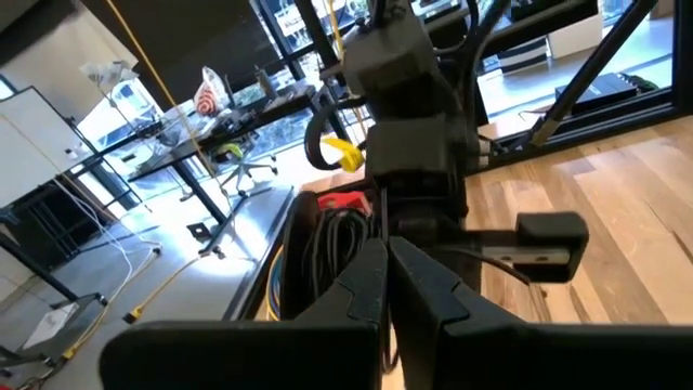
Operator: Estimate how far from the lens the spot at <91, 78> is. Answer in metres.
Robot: Approx. 3.344 metres.
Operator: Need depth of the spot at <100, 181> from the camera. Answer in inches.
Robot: Approx. 165.3 inches.
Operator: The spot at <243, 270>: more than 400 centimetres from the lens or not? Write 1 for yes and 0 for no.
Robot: 0
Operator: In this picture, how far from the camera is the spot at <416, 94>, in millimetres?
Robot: Approx. 236 millimetres.
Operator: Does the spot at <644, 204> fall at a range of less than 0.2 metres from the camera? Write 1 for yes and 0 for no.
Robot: 0
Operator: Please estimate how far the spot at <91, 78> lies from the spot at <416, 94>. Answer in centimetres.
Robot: Approx. 415.8 centimetres.
